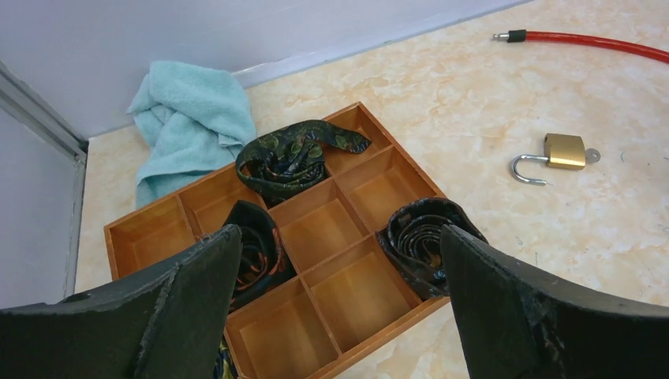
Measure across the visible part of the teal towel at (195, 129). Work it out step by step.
True span ≈ 16.0 cm
Edge pixels: (141, 135), (254, 124)
Span in the image = √((254 - 141)² + (135 - 124)²) = 114 px
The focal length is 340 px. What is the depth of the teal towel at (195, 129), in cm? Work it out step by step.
Distance from the camera = focal length × true span / span in the image = 340 × 16.0 / 114 = 47.7 cm
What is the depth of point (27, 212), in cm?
43.9
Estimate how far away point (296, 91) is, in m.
0.549
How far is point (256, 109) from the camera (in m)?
0.536
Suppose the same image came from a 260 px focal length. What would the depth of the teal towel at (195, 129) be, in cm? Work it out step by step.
Distance from the camera = focal length × true span / span in the image = 260 × 16.0 / 114 = 36.5 cm
